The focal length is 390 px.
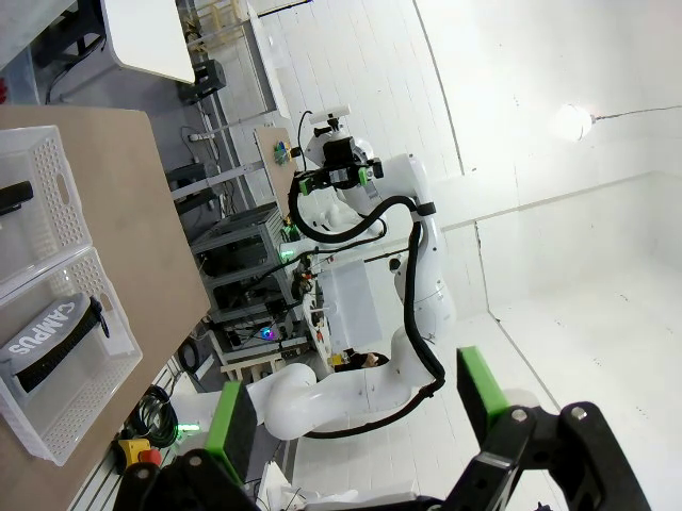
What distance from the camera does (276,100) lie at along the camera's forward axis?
9.753 feet

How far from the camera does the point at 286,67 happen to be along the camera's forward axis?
3.833 m

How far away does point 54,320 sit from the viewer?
450 millimetres

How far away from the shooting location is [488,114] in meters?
3.929

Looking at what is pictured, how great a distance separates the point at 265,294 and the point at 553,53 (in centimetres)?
413.2

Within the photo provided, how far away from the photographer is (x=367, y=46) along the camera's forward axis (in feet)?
12.220

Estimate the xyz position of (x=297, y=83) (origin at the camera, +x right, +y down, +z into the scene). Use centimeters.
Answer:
(-48.6, -193.7, 389.6)

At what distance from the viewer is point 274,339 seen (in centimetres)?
289.6

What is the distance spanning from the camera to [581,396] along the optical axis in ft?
9.555

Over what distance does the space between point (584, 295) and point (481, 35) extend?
3418mm

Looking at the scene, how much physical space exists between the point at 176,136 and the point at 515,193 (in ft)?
12.089

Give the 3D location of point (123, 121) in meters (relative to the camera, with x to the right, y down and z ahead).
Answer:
(-0.537, -0.342, 0.800)

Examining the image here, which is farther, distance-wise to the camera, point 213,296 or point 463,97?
point 463,97

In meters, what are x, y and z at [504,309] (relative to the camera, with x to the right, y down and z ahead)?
(2.143, 0.633, 4.798)

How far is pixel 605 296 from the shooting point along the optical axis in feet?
13.318

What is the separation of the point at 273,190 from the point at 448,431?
2532mm

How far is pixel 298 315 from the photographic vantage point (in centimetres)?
283.1

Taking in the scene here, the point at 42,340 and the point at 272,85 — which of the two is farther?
the point at 272,85

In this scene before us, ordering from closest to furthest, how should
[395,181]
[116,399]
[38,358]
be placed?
[38,358], [116,399], [395,181]

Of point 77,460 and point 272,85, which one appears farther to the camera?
point 272,85

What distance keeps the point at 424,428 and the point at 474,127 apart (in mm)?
3205

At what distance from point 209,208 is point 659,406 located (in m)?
4.230

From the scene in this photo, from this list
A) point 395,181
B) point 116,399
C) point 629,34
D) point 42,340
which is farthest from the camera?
point 629,34
